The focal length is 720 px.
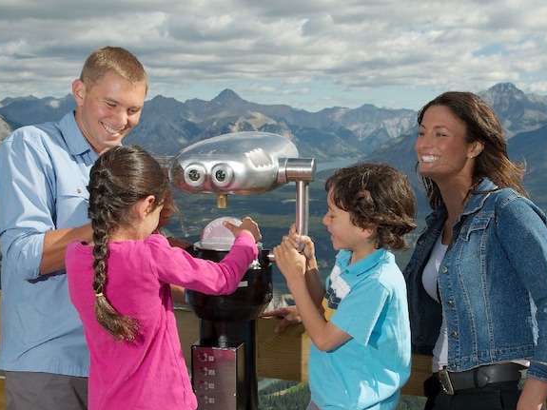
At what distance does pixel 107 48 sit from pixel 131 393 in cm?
113

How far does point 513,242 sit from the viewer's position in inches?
82.5

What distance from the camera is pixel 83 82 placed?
2.42m

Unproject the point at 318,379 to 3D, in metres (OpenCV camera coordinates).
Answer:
(0.14, 0.54, 2.27)

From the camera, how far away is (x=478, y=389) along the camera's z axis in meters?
2.18

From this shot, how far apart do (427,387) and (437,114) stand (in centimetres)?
92

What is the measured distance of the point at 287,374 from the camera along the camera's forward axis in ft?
9.14

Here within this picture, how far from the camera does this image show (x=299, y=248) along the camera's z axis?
223cm

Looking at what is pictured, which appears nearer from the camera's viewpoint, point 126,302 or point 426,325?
point 126,302

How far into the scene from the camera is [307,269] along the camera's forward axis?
226 cm

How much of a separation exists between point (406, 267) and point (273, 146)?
2.09ft

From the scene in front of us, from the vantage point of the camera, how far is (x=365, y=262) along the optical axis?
2225mm

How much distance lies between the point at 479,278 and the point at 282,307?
816 millimetres

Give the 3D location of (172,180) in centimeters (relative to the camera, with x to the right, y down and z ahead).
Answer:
(-32, -8, 228)

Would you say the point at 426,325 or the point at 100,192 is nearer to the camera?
the point at 100,192

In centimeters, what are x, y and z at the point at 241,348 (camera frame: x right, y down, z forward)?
(-10, 46, 231)

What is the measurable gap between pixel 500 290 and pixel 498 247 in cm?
13

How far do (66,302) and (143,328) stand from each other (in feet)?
1.33

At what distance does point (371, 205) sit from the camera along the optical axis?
7.12ft

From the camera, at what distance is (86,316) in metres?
2.13
